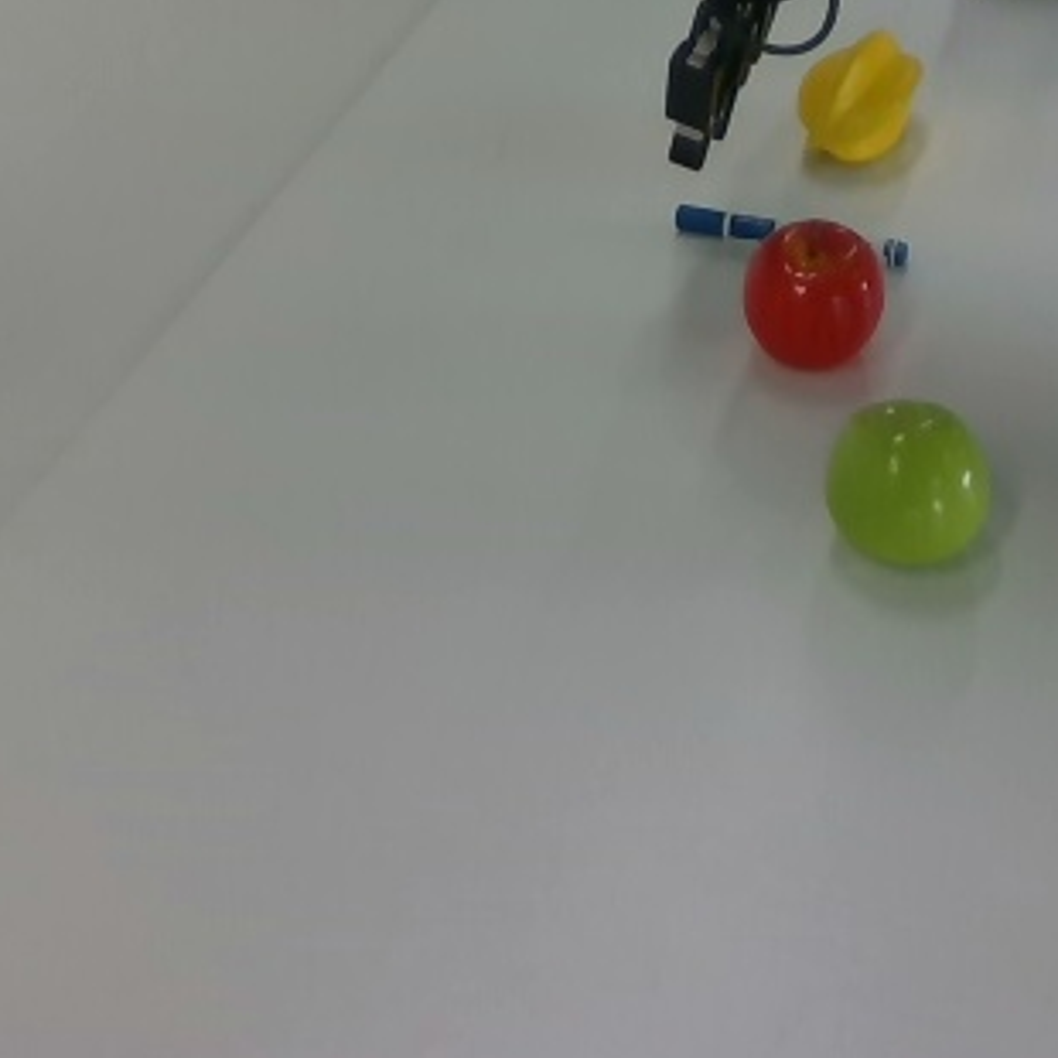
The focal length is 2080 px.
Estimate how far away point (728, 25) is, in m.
1.147
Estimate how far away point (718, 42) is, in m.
1.153
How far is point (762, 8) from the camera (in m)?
1.187
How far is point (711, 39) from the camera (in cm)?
114.7
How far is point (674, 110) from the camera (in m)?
1.182
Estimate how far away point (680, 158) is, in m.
1.221
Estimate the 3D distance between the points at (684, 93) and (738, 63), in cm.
4.0
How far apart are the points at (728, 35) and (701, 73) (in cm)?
2.9
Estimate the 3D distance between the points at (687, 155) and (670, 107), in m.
0.049
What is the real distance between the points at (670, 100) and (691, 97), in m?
0.016
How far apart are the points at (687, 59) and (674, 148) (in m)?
0.089
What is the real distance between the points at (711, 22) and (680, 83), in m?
0.038
